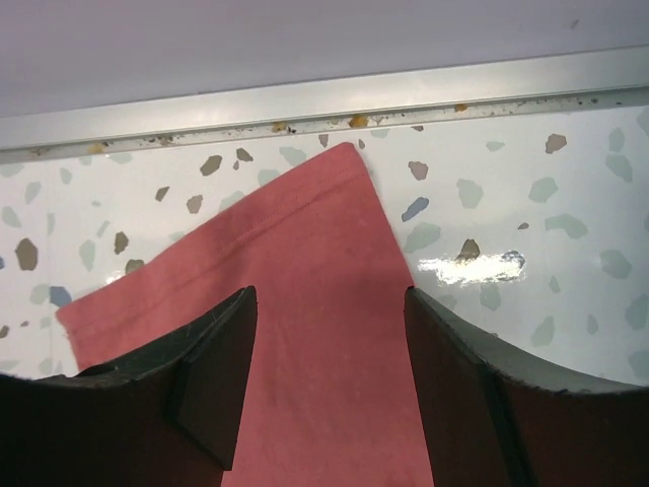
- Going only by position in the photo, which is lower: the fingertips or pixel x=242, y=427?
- pixel x=242, y=427
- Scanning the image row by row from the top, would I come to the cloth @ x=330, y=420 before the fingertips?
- no
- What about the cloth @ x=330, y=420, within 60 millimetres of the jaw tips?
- no
